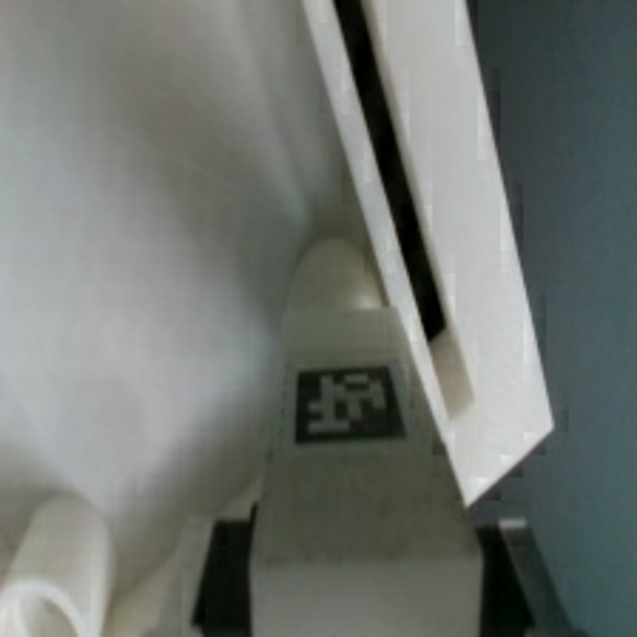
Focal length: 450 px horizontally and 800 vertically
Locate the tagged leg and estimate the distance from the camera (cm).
(354, 399), 8.4cm
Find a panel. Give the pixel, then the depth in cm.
(462, 209), 12.0cm
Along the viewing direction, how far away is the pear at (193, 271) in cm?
no pear visible
